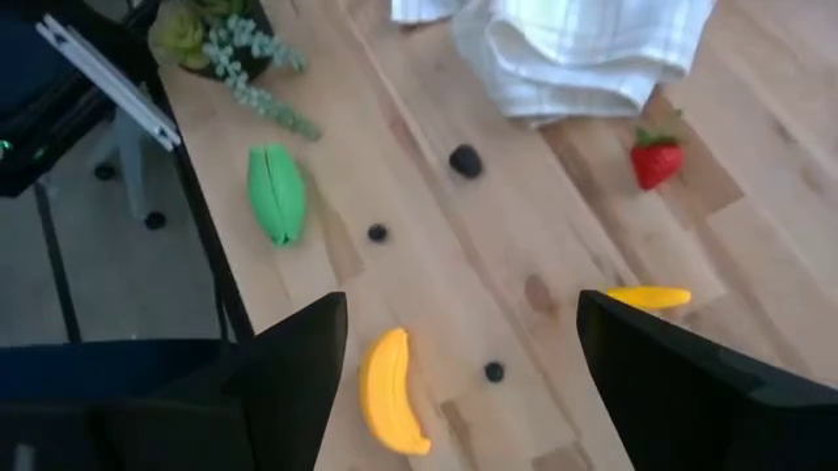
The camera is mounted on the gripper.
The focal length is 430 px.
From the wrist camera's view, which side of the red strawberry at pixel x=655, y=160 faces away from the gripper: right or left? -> right
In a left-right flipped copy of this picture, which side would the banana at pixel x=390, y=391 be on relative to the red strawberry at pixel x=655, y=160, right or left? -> right
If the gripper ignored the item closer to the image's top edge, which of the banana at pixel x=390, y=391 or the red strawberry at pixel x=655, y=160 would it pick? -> the banana
